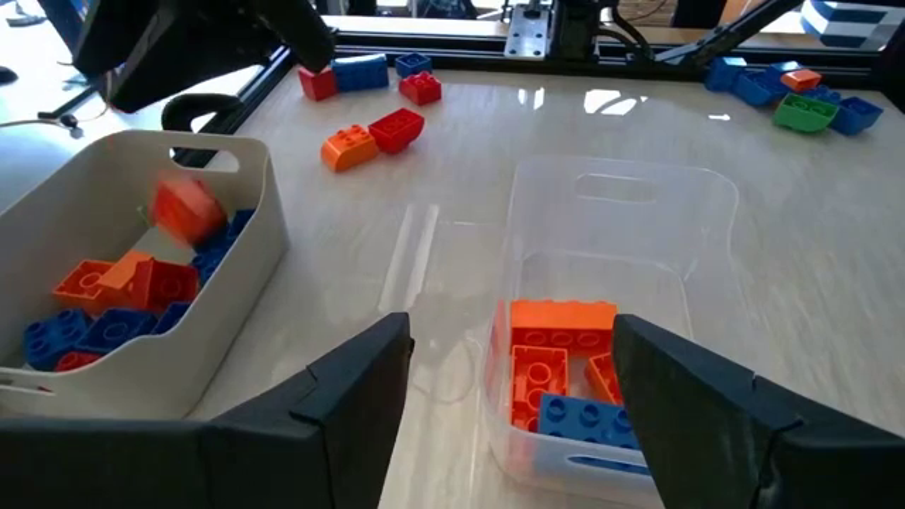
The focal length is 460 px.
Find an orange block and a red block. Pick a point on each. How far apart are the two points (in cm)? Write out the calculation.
Orange block: at (349, 147), depth ≈ 43.1 cm
Red block: at (398, 127), depth ≈ 45.0 cm
Difference in the image plane ≈ 4.9 cm
Depth difference = 45.0 − 43.1 = 1.9 cm
Total distance = √(difference in the image plane² + depth difference²) = √(4.9² + 1.9²) = 5.3 cm
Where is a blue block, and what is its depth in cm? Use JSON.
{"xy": [51, 334], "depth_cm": 28.4}
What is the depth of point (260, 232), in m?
0.32
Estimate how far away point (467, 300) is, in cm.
32.9
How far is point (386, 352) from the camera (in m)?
0.09
